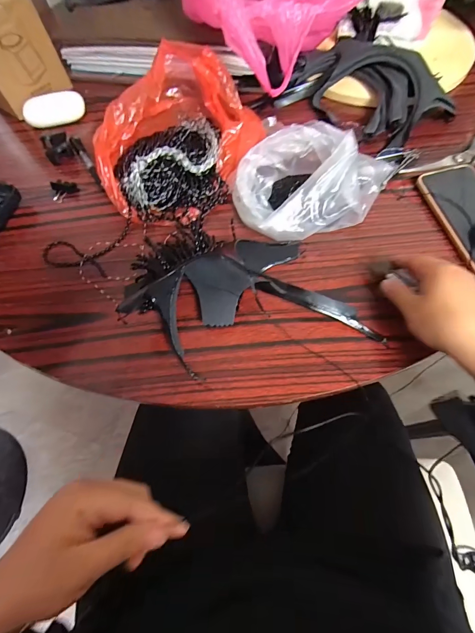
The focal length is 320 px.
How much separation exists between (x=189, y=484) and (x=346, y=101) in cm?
62.3

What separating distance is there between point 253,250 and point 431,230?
234 millimetres

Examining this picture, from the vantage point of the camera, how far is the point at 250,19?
422mm

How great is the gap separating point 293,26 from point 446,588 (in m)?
0.72

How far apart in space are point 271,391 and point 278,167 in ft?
0.92

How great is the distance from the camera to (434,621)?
12.25 inches

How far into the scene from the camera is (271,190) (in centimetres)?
42.6

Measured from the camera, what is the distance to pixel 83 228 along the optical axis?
17.56 inches

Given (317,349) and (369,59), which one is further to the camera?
(369,59)

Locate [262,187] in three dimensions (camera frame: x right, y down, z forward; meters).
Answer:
(0.033, -0.171, 0.421)

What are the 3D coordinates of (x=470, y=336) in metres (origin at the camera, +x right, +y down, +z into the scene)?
(0.192, 0.017, 0.263)

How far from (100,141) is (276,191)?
0.783 ft

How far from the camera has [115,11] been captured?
0.56m

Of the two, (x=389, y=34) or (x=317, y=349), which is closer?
(x=317, y=349)

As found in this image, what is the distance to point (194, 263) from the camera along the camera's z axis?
37.8 centimetres

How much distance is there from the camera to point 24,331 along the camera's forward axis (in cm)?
37.3

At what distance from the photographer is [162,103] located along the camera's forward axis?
509mm

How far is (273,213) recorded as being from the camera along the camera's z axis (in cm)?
37.5

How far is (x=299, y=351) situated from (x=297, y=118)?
41.7cm

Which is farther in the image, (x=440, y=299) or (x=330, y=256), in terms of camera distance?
(x=330, y=256)

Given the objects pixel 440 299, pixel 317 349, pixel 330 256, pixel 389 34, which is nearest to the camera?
pixel 440 299

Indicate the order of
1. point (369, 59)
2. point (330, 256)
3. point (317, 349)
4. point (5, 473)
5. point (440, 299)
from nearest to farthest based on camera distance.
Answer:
1. point (440, 299)
2. point (317, 349)
3. point (330, 256)
4. point (369, 59)
5. point (5, 473)

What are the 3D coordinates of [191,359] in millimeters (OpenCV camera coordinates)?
(-50, 46, 344)
